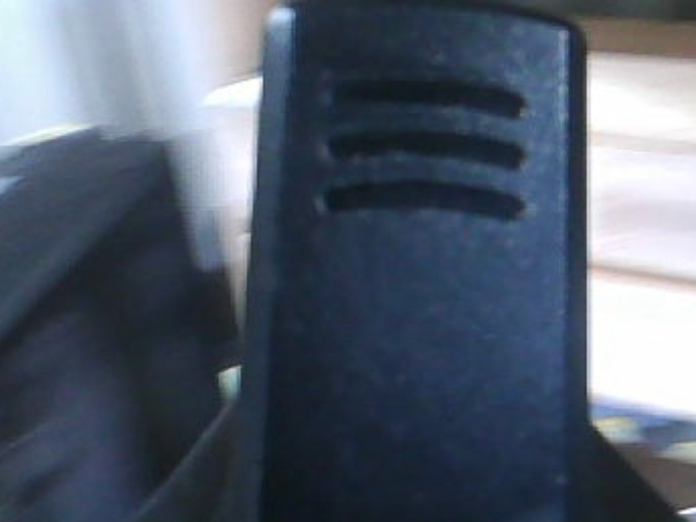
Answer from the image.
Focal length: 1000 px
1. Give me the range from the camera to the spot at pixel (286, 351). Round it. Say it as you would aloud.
Nine centimetres
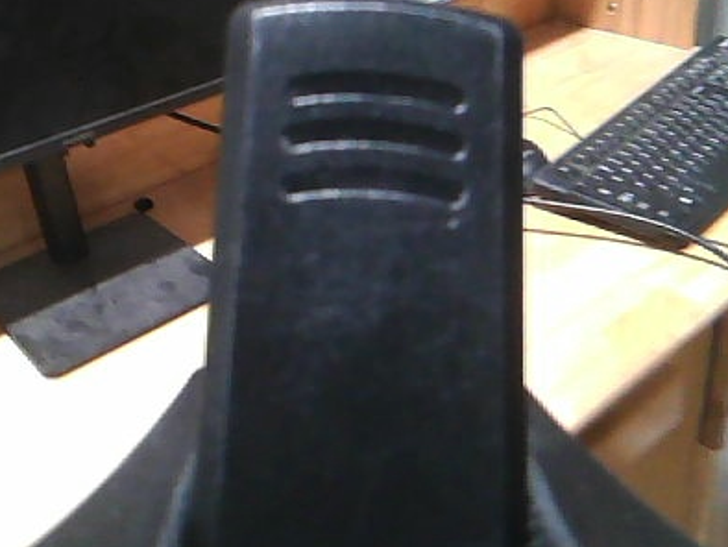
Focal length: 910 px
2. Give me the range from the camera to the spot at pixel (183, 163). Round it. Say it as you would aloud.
Ninety-three centimetres
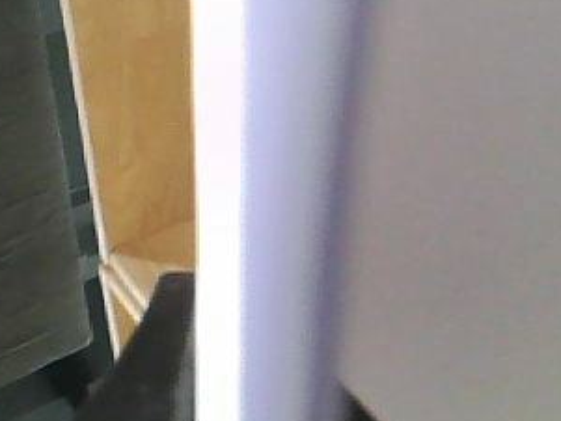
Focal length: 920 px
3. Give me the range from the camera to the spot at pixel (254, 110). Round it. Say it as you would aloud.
Six centimetres
